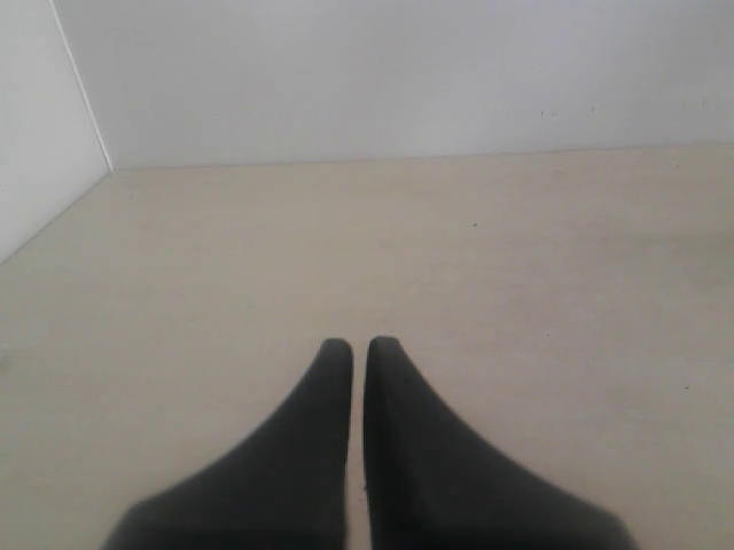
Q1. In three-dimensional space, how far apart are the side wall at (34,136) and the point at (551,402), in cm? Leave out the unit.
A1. 55.0

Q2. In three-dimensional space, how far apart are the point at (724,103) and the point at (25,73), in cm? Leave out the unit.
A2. 71.7

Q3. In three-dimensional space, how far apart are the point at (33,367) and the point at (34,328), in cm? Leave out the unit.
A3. 5.4

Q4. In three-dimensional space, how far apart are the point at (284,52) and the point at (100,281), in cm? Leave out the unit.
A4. 30.0

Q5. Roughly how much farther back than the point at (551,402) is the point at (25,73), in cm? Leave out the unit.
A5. 23.2

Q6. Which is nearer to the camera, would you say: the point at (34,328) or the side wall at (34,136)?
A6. point at (34,328)

